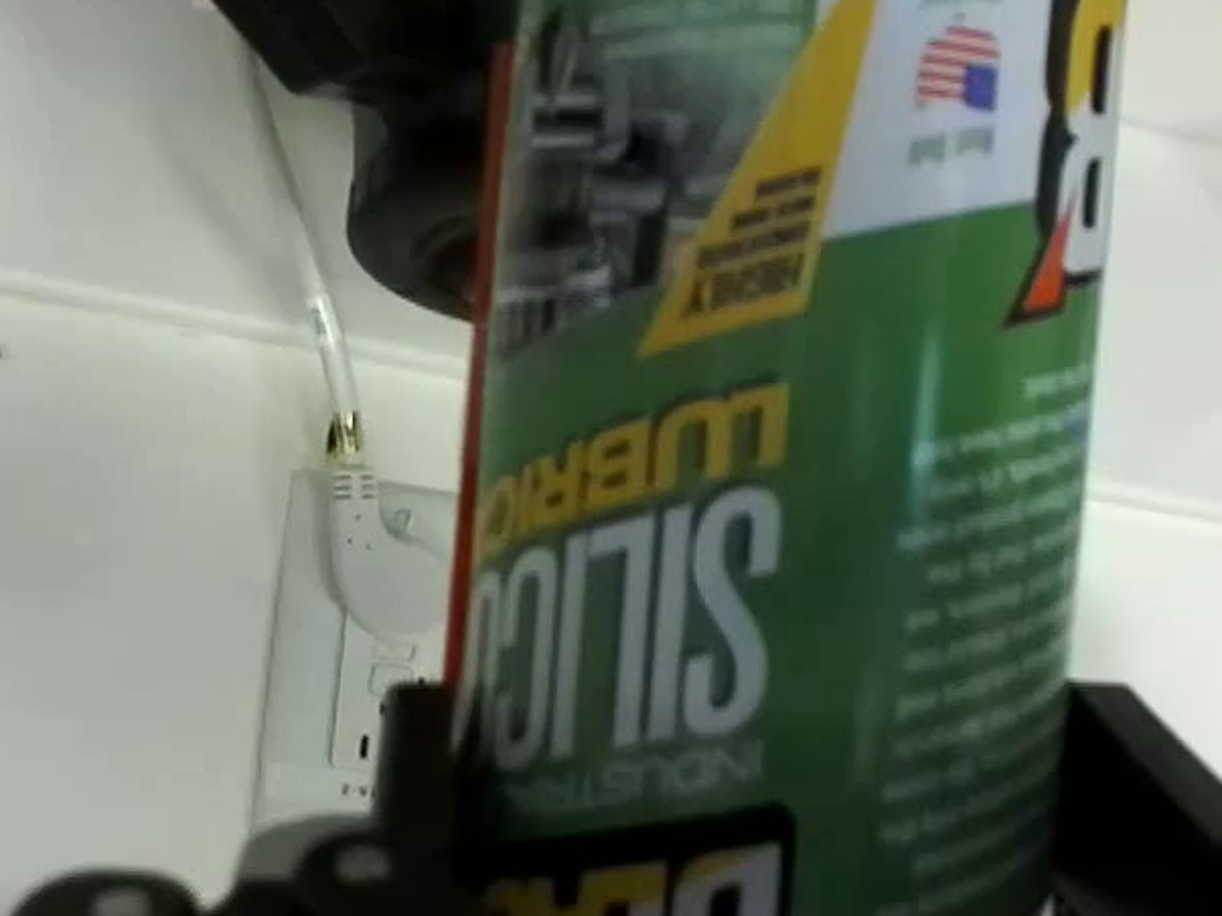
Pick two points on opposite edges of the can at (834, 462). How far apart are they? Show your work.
Physical size ≈ 5.8 cm
Edges: (469, 430), (1085, 484)
Size in pixels = √((1085 − 469)² + (484 − 430)²) = 618 px
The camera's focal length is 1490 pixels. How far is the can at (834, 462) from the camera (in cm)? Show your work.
Distance = focal length × physical size ÷ size in pixels = 1490 × 5.8 ÷ 618 = 14.0 cm
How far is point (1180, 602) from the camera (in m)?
0.553
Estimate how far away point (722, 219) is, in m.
0.129
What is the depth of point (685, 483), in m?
0.131
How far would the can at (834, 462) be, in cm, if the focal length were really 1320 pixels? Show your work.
Distance = focal length × physical size ÷ size in pixels = 1320 × 5.8 ÷ 618 = 12.4 cm
